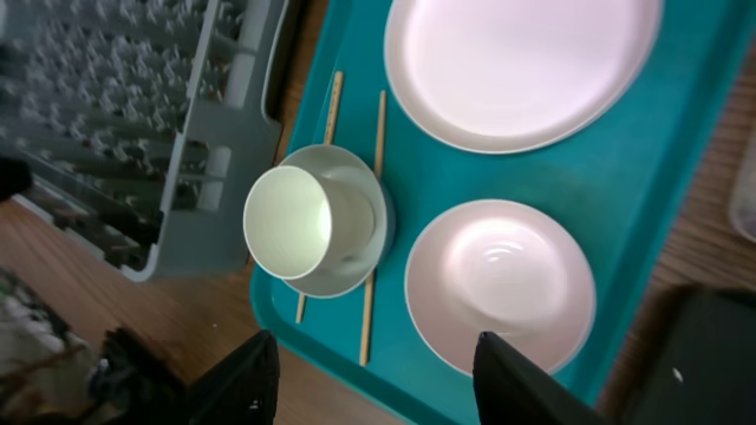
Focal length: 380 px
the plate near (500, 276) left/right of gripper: right
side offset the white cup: left: 4 cm
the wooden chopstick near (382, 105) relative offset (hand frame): right: 0 cm / up: 2 cm / forward: 27 cm
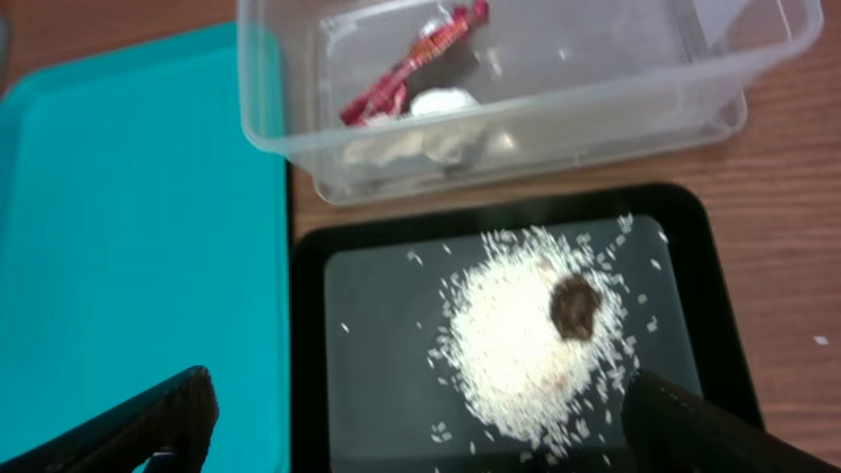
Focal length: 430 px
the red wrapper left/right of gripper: left
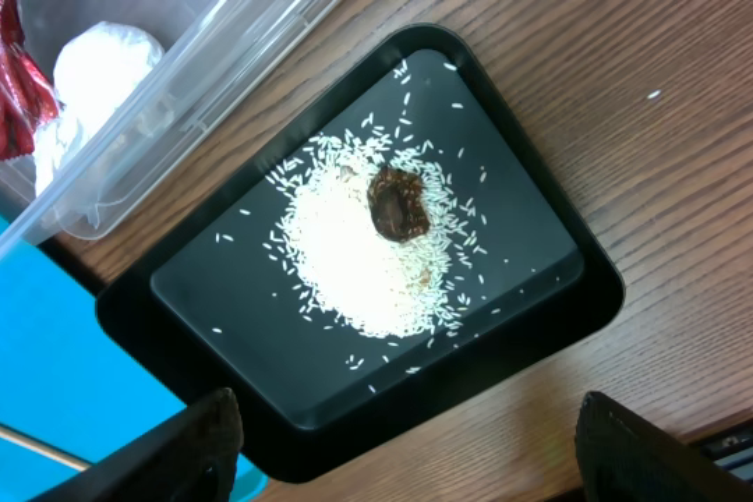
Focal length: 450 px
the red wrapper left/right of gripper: left
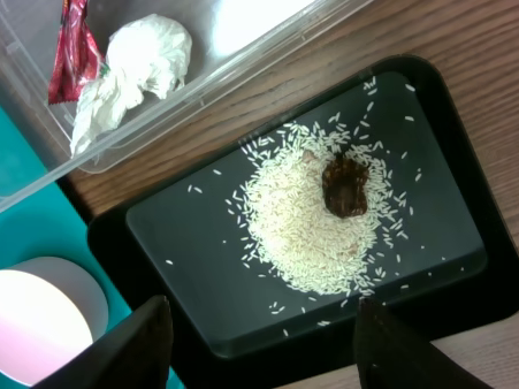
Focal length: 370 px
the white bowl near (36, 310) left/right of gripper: left
